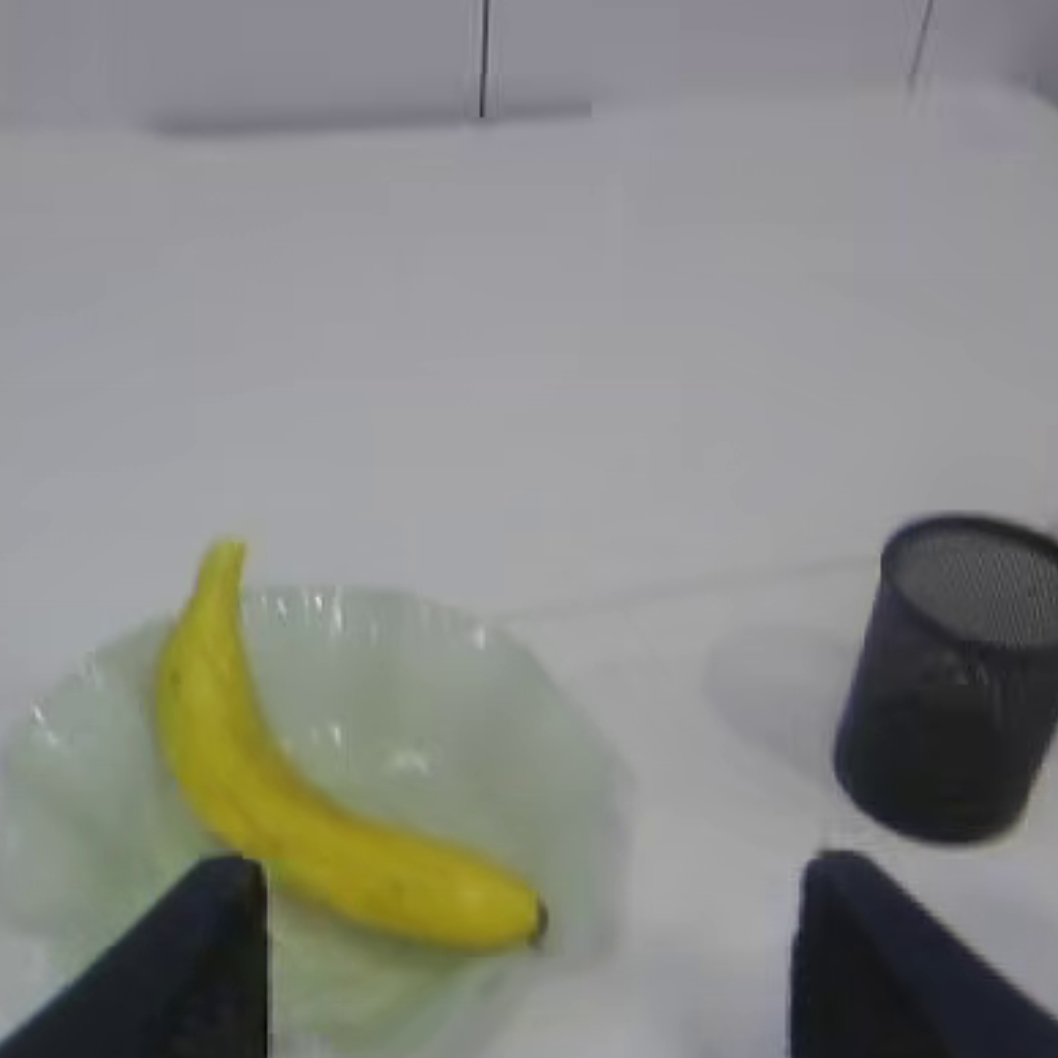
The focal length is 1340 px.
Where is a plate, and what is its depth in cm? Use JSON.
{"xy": [72, 808], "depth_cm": 48.4}
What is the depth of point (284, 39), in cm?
102.8
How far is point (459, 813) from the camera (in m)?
0.53
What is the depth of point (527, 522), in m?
0.69
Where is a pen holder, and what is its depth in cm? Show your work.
Location: (966, 683)
Edge pixels: (889, 827), (1021, 527)
Size in pixels = √((1021 − 889)² + (827 − 527)²) = 328 px
True size ≈ 13.0 cm
Distance from the camera = focal length × true size ÷ size in pixels = 1340 × 13.0 ÷ 328 = 53.1 cm
